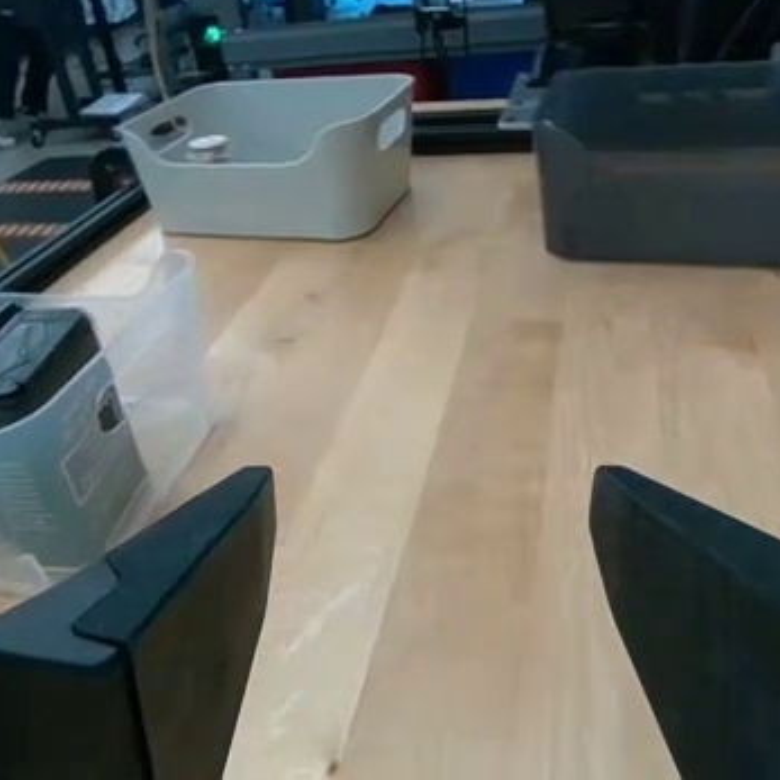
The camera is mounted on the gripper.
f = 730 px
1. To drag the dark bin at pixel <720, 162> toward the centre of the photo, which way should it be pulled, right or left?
left
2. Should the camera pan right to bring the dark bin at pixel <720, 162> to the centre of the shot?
yes
